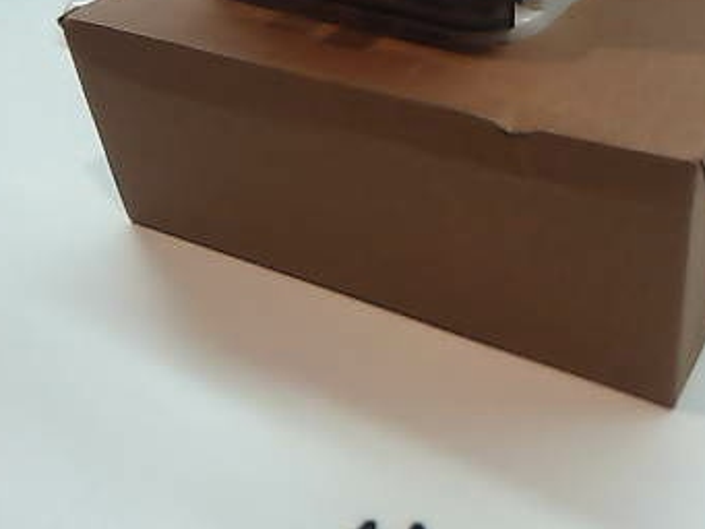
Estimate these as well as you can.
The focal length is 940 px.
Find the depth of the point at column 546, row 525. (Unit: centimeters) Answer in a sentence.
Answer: From the lens, the point at column 546, row 525 is about 26.3 cm away.
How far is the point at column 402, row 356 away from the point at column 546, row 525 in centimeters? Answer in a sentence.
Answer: The point at column 402, row 356 and the point at column 546, row 525 are 8.1 cm apart.
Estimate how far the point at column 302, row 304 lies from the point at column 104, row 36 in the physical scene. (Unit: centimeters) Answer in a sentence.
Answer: The 3D distance between the point at column 104, row 36 and the point at column 302, row 304 comes to 11.7 cm.
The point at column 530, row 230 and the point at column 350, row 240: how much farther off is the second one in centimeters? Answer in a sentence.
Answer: The depth of the point at column 350, row 240 minus the depth of the point at column 530, row 230 comes out to 5.0 cm.
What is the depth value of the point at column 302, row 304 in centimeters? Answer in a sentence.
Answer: Seen from the camera, the point at column 302, row 304 lies at a depth of 35.1 cm.
